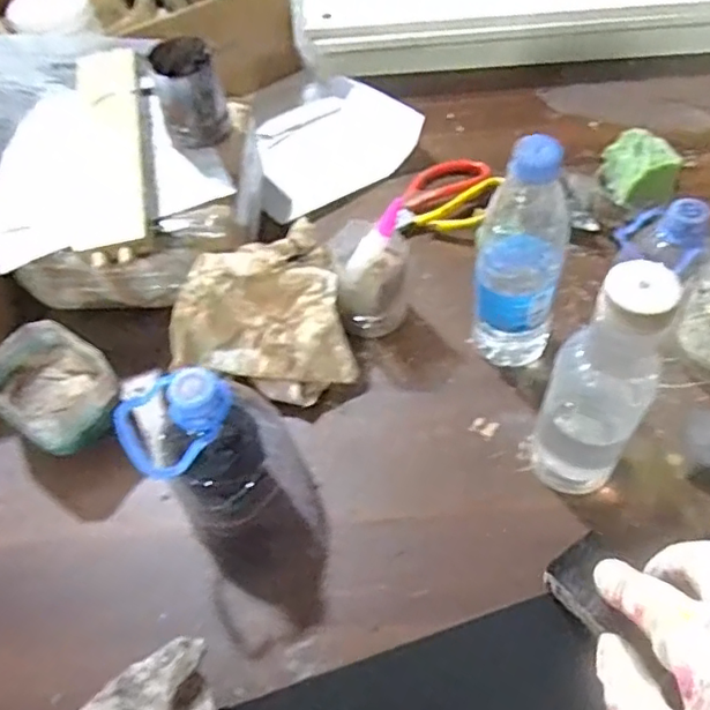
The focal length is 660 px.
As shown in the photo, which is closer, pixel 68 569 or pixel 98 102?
pixel 68 569

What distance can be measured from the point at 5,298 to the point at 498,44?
0.613 metres

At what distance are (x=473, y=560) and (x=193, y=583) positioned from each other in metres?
0.210

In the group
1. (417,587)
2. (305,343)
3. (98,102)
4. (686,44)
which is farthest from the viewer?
(686,44)

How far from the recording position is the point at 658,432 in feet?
1.748

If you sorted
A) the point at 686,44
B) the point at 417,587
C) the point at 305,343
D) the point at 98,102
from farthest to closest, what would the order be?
the point at 686,44 > the point at 98,102 > the point at 305,343 > the point at 417,587

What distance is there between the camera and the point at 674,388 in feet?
1.802

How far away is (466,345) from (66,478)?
0.364m

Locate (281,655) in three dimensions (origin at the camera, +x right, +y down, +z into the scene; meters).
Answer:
(-0.051, 0.207, 0.459)

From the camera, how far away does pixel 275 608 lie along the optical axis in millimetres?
480

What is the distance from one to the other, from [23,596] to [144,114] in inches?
16.77

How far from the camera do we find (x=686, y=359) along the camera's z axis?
560 millimetres

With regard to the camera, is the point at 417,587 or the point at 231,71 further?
the point at 231,71

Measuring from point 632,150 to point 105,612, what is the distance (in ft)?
1.907

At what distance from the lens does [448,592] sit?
1.581 feet

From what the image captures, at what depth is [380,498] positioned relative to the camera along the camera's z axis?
1.721 feet

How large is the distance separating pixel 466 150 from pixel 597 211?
17.8 centimetres

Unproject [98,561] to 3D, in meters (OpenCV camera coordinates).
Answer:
(-0.196, 0.158, 0.508)

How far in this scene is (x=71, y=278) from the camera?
0.596 m

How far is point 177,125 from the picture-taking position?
1.960 feet

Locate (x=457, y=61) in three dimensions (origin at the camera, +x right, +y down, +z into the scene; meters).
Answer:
(0.125, -0.356, 0.804)

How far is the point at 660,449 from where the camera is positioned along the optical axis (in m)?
0.525
